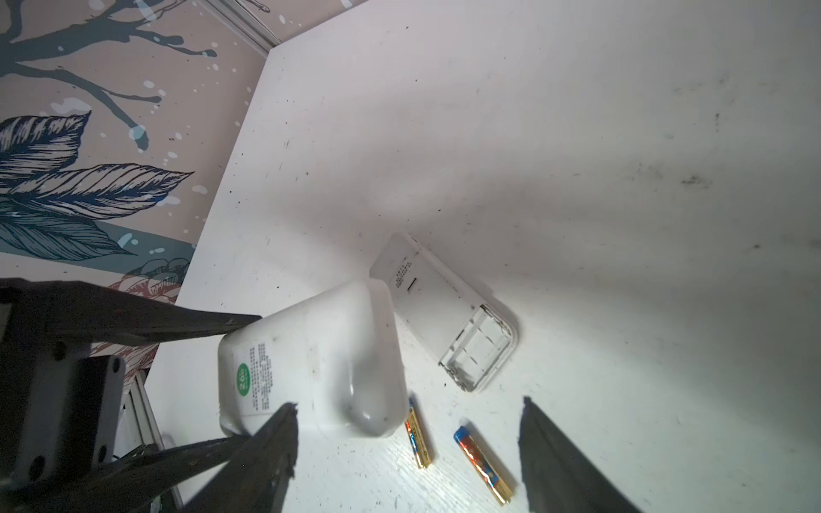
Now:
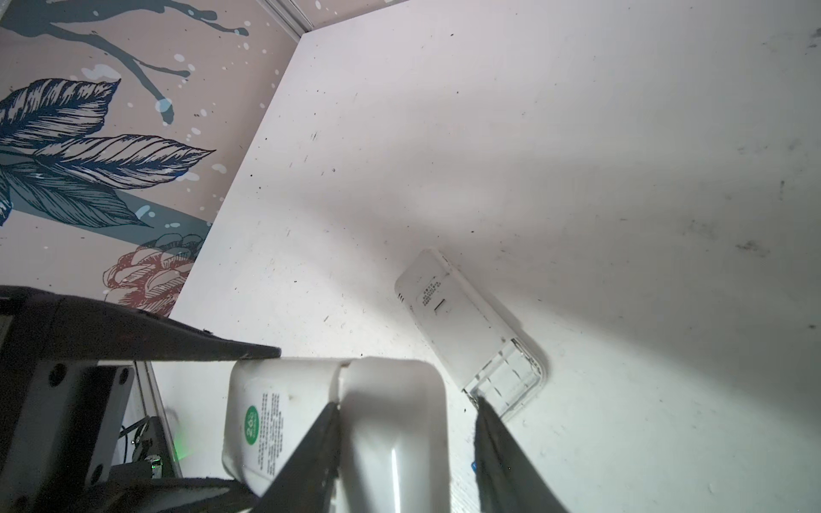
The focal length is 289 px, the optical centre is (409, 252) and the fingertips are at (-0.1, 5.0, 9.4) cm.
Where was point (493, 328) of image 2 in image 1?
[462, 298]
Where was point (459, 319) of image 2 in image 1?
[431, 294]
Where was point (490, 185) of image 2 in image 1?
[453, 164]
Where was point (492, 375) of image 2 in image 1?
[467, 345]
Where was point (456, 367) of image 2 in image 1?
[431, 341]
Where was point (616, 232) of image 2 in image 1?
[571, 188]
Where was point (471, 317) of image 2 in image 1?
[441, 290]
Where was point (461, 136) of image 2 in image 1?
[423, 122]
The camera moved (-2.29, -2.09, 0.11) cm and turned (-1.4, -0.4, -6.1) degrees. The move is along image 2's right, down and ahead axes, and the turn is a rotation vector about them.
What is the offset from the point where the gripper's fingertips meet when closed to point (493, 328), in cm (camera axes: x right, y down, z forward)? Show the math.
Match in image 1: (462, 298)
Lens distortion: small
Without the rotation = (462, 298) rotated by (1.4, 0.4, 6.1) degrees = (459, 296)
Parallax in x = 459 - 493 = -34 px
Pixels from centre = 459 - 409 = 50 px
Depth = (focal length * move right - pixels from centre * move ahead) / parallax = (289 * (-2.29) - 50 * 0.11) / (-34) = (-661.81 - 5.5) / (-34) = -667.31 / (-34) = 19.6 cm
Right of the camera: about 5.7 cm
Down from the camera: about 4.9 cm
From the fingertips = (right, down, depth) - fingertips = (5.7, 4.9, 19.6) - (-0.1, 5.0, 9.4) = (5.8, -0.1, 10.2) cm
Would the fingertips close on that exact spot? no
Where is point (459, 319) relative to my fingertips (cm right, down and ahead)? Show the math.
Match in image 1: (431, 294)
Lens distortion: small
Without the rotation = (431, 294) rotated by (1.4, 0.4, 6.1) degrees = (429, 289)
Parallax in x = 429 - 459 = -30 px
Pixels from centre = 429 - 409 = 20 px
Depth = (focal length * move right - pixels from centre * move ahead) / parallax = (289 * (-2.29) - 20 * 0.11) / (-30) = (-661.81 - 2.2) / (-30) = -664.01 / (-30) = 22.1 cm
Right of the camera: about 3.8 cm
Down from the camera: about 4.8 cm
From the fingertips = (right, down, depth) - fingertips = (3.8, 4.8, 22.1) - (-0.1, 5.0, 9.4) = (3.9, -0.2, 12.7) cm
Would the fingertips close on that exact spot? no
